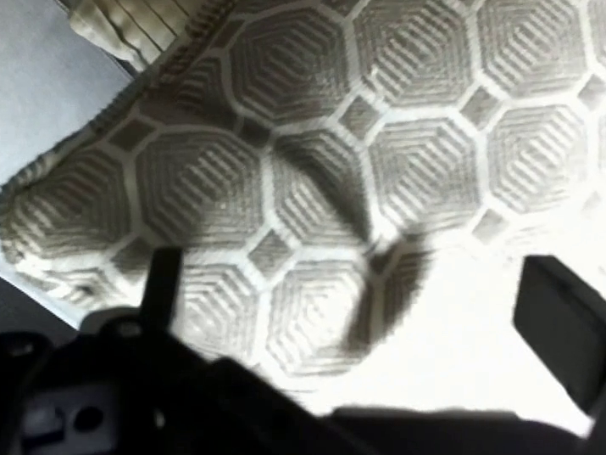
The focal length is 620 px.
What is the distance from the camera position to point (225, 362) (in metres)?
0.098

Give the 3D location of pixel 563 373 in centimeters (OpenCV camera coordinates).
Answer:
(5.7, 3.2, 14.7)

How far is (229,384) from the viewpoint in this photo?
9.3 centimetres

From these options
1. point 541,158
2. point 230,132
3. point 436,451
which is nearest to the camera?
point 436,451

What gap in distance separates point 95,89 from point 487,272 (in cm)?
35.1

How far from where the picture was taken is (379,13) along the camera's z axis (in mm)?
192

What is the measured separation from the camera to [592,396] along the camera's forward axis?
0.139 metres

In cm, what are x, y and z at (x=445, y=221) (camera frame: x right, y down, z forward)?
(4.2, -0.2, 19.4)

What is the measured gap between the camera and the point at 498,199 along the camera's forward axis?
200 millimetres

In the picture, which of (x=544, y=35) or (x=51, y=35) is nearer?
(x=544, y=35)

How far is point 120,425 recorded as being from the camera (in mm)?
115

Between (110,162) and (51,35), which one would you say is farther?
(51,35)

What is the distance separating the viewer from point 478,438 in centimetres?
9.6

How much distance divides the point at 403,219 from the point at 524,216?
4.2cm

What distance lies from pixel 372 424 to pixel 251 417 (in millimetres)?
21

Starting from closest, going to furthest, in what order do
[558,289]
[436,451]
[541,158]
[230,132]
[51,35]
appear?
[436,451], [558,289], [230,132], [541,158], [51,35]

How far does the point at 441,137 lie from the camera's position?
19.3 cm

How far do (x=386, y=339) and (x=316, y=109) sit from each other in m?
0.070

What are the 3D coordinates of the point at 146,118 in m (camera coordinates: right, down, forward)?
(-0.045, -0.031, 0.174)

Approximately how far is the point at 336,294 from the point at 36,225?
3.35 inches

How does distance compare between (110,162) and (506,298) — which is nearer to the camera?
(110,162)

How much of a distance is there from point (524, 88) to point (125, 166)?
0.412ft

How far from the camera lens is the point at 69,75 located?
444mm
